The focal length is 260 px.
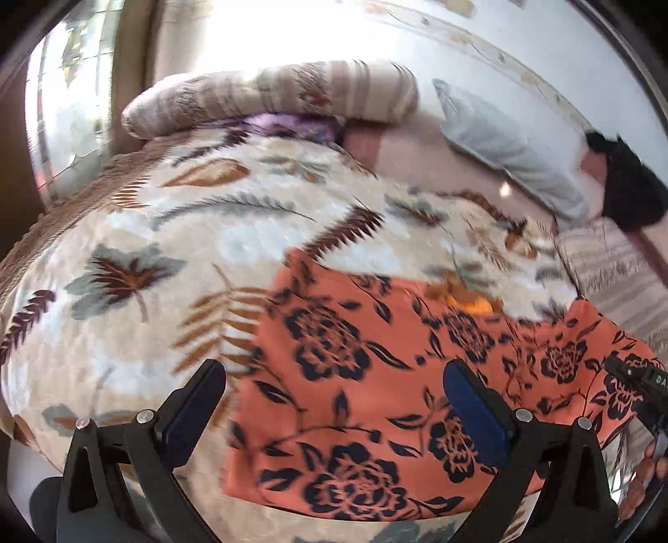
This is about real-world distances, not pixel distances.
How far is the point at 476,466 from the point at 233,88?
2.310ft

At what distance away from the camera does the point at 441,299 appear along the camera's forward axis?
1.010 ft

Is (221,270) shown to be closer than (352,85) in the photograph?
Yes

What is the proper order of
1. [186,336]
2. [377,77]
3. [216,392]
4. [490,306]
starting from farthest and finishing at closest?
[377,77] > [490,306] > [186,336] > [216,392]

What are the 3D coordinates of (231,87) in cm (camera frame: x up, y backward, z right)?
(41.8, -38.7, -21.4)

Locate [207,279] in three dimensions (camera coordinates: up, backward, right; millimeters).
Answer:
(8, -254, -136)

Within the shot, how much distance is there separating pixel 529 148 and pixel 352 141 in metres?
0.486

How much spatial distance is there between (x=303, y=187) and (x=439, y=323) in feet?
1.072

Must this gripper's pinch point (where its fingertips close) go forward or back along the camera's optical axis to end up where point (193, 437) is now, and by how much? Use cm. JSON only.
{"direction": "back", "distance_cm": 6.1}

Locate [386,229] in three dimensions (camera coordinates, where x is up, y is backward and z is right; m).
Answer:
(0.095, -0.415, 0.090)

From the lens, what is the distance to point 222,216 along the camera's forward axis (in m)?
0.334

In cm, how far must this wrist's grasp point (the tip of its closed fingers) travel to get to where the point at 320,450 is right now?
8.3

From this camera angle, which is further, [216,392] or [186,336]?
[186,336]

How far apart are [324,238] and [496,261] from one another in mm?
370

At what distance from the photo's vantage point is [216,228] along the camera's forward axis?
314 mm

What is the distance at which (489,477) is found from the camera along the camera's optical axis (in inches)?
5.72

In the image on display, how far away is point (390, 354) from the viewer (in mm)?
224

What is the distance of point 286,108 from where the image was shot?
18.05 inches

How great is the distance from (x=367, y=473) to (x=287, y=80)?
60.6 cm

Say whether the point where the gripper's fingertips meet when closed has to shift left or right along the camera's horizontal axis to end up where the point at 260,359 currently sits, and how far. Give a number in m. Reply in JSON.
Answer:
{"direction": "left", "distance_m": 0.053}

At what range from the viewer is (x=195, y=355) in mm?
193

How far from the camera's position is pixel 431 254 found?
0.405 meters

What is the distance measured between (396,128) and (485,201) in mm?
302

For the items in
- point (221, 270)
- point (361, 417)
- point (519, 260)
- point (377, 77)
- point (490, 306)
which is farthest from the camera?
point (519, 260)

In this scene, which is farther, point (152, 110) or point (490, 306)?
point (152, 110)

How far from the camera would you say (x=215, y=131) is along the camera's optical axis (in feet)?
1.660

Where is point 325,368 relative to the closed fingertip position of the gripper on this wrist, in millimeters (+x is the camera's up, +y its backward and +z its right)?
(-30, -66, -6)
